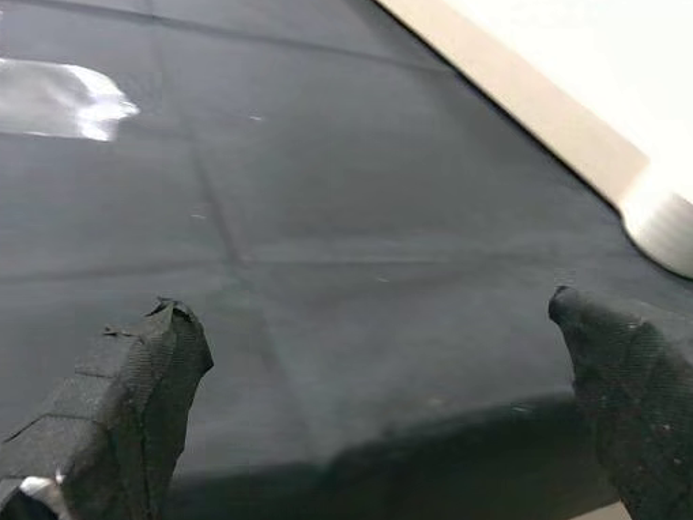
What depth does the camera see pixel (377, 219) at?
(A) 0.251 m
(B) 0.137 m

(A) 0.251 m

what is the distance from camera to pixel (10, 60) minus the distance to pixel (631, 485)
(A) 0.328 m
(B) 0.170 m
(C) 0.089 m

(B) 0.170 m

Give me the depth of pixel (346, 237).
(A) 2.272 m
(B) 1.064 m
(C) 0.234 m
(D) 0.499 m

(C) 0.234 m

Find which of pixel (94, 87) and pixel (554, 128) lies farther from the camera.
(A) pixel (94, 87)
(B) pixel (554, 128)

(B) pixel (554, 128)

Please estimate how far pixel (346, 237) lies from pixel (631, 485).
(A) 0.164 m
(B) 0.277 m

(A) 0.164 m

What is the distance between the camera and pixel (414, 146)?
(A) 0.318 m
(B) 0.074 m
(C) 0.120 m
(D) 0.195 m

(A) 0.318 m

